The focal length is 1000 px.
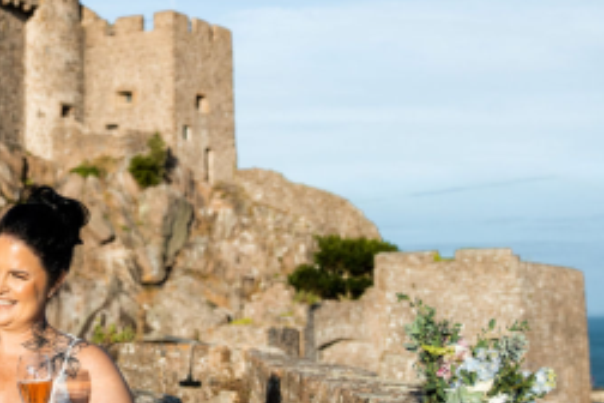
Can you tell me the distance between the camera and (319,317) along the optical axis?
107 feet

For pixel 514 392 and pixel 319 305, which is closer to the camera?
pixel 514 392

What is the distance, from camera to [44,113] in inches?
1505

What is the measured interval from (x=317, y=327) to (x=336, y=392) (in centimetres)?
2704

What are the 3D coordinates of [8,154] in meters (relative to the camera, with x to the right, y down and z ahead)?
(-10.82, -1.72, 35.72)

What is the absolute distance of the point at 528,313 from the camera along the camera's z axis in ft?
89.2

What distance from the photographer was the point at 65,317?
33342mm

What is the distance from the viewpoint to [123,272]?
35.4 metres

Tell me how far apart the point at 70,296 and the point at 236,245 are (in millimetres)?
8012

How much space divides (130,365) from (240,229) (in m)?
30.6

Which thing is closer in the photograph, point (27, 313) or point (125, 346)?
point (27, 313)

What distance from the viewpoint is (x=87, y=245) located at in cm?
3630

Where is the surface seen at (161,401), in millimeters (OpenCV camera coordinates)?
(-1070, 1530, 7576)

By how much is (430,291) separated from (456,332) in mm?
23625

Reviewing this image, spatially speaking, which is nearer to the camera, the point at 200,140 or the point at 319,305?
the point at 319,305

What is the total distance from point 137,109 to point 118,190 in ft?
16.5

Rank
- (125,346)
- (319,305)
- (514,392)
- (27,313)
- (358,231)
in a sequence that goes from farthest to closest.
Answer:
1. (358,231)
2. (319,305)
3. (125,346)
4. (514,392)
5. (27,313)

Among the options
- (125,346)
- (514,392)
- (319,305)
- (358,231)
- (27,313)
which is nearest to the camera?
(27,313)

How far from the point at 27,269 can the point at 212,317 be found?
106 feet

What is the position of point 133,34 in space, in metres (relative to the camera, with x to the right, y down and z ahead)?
(-7.00, -6.94, 40.80)

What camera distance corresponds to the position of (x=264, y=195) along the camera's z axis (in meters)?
42.3

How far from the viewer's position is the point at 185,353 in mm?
9385

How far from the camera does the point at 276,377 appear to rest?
23.9 feet
